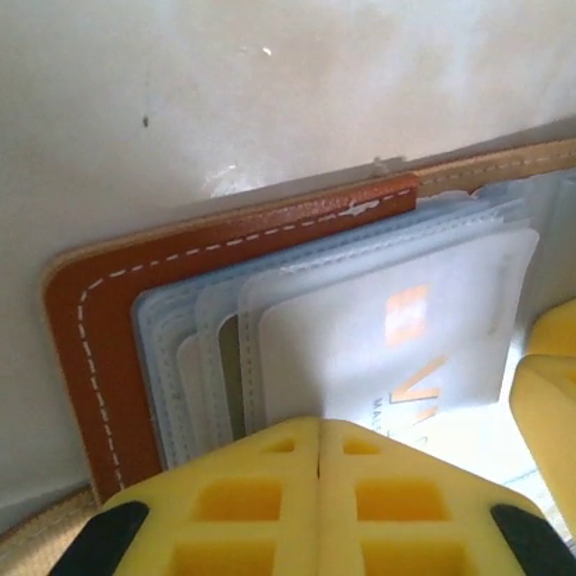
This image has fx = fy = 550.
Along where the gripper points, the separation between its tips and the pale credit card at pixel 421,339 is 1.1 centimeters.
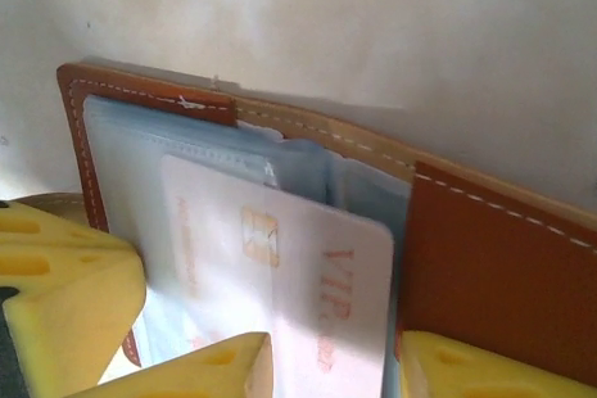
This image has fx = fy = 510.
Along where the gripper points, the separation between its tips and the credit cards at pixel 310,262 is 0.7 centimeters.
